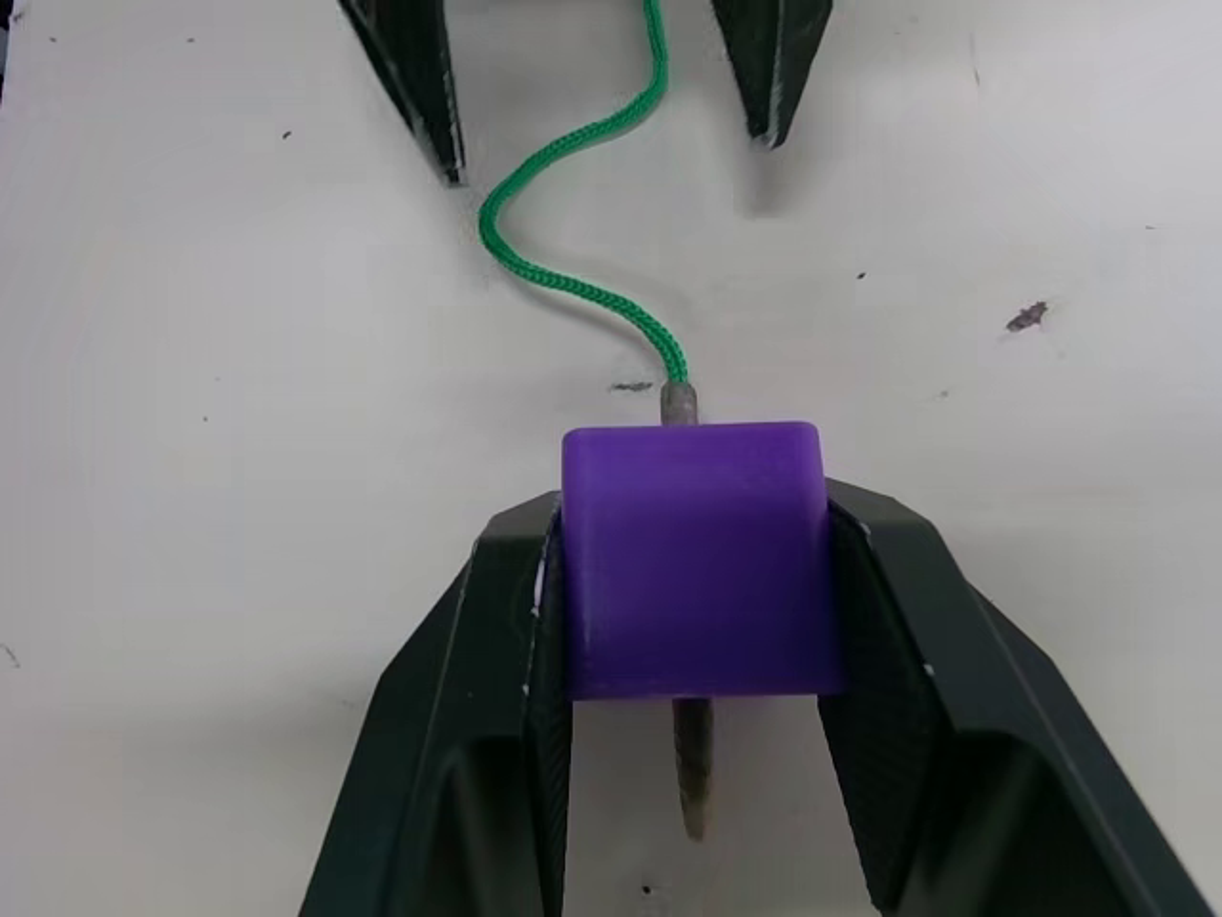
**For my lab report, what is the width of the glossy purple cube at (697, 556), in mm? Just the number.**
28

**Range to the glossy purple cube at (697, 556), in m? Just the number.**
0.078

